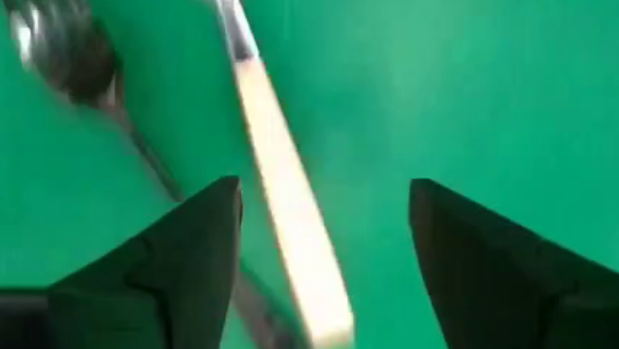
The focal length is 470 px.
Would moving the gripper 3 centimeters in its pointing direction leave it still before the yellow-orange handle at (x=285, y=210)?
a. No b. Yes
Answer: b.
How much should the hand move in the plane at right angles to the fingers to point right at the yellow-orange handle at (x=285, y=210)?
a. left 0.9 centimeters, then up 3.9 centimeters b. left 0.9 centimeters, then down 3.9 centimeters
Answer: b.
